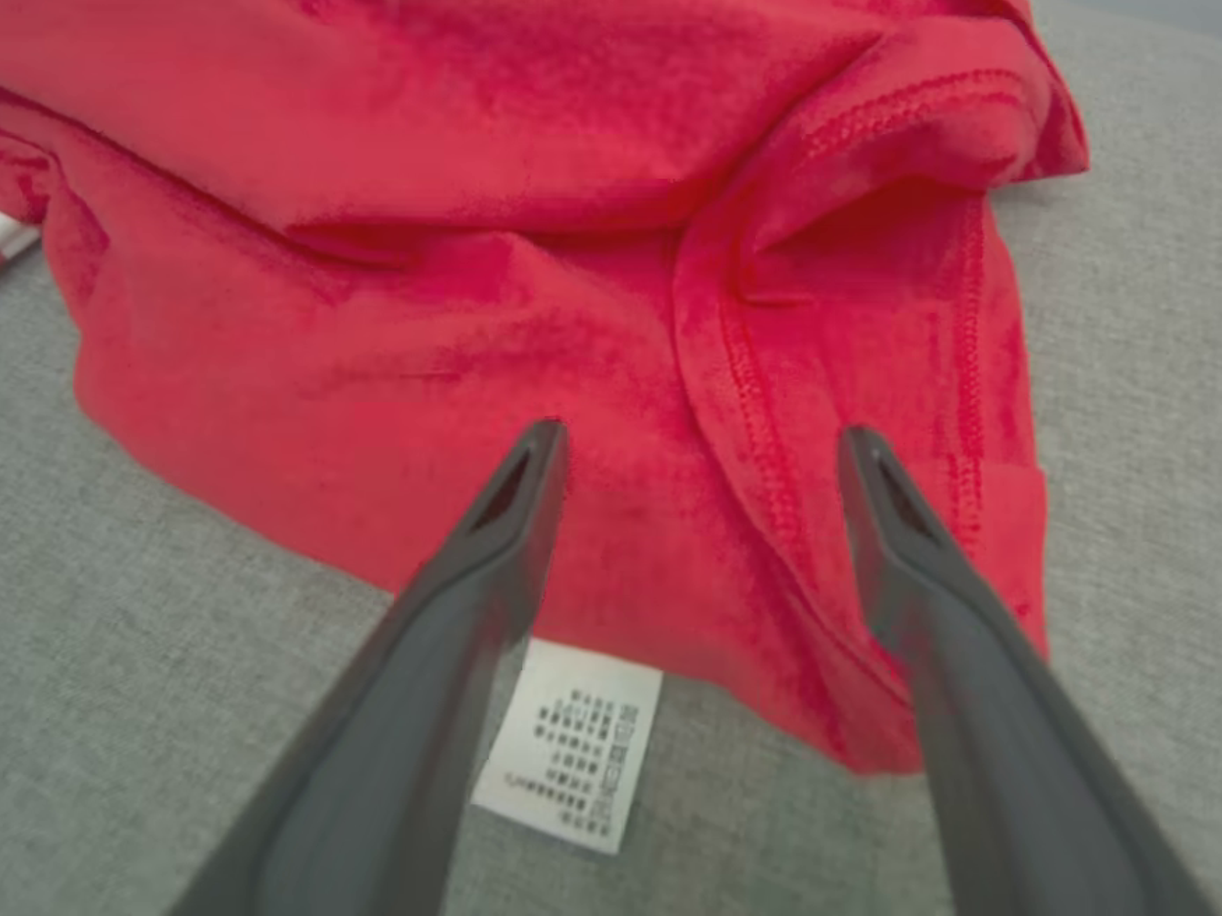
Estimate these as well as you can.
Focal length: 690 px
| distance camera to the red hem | 13.5 cm |
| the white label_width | 2.5 cm |
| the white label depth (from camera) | 11.7 cm |
